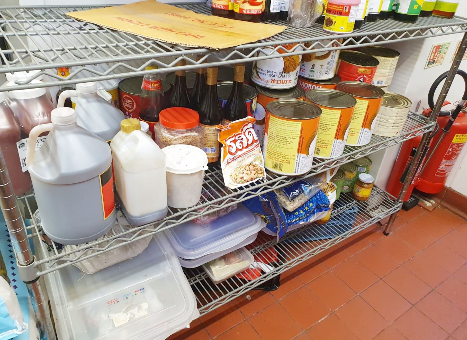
The range from the camera to the brown liquid bottle @ 211,117 is 1.30 meters.
Judging from the image, the orange seasoning packet @ 240,153 is about 0.17 meters long.
The orange seasoning packet @ 240,153 measures 0.11 meters across.
The real width of the grey plastic jug @ 72,180 is roughly 0.16 meters.
The scene depth at the orange seasoning packet @ 240,153 is 1.29 meters.
The span of the brown liquid bottle @ 211,117 along its longest direction is 0.26 meters.
At its longest, the grey plastic jug @ 72,180 measures roughly 0.27 meters.
